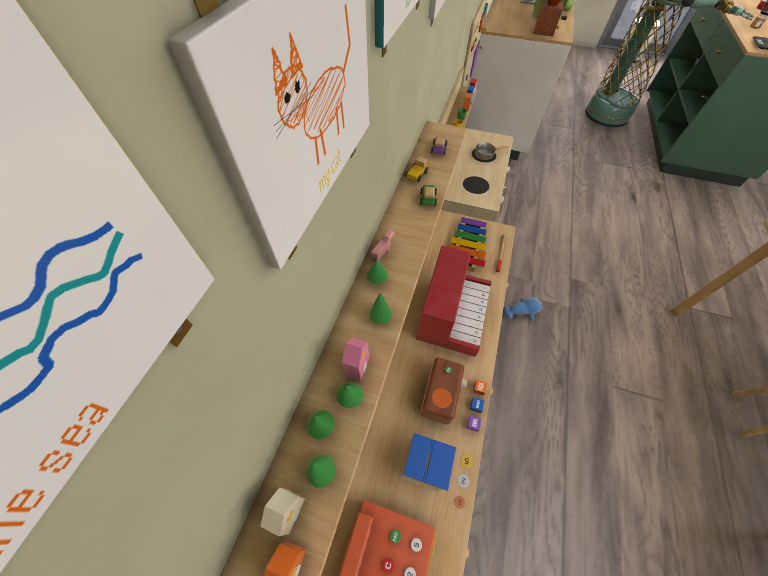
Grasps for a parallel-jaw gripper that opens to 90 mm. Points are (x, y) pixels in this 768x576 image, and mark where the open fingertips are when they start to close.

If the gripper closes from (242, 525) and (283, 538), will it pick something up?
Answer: No

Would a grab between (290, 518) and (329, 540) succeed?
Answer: No

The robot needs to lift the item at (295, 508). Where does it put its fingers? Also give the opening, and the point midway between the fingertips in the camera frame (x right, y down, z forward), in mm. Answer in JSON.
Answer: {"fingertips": [[262, 501], [298, 521]], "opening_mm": 65, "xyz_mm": [-162, 349, 532]}

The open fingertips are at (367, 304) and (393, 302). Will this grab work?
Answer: Yes

